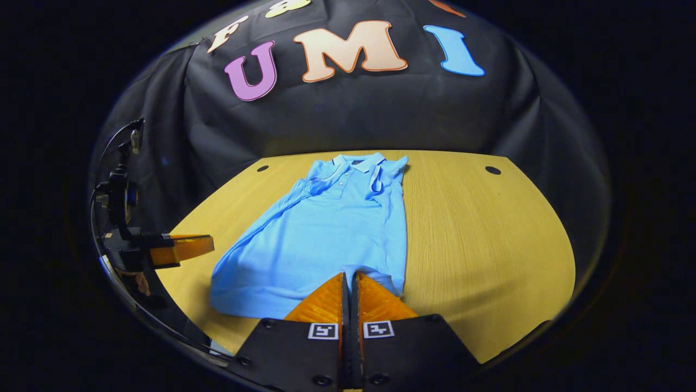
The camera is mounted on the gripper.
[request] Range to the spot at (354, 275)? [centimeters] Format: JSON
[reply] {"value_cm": 13.2}
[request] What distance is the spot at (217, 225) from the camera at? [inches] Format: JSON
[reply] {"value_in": 15.0}
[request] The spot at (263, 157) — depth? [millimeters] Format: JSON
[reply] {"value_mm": 732}
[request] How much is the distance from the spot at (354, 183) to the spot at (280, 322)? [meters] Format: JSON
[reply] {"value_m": 0.401}
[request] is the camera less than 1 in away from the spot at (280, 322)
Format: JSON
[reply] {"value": false}
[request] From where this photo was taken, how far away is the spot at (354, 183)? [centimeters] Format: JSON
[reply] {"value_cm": 44.1}
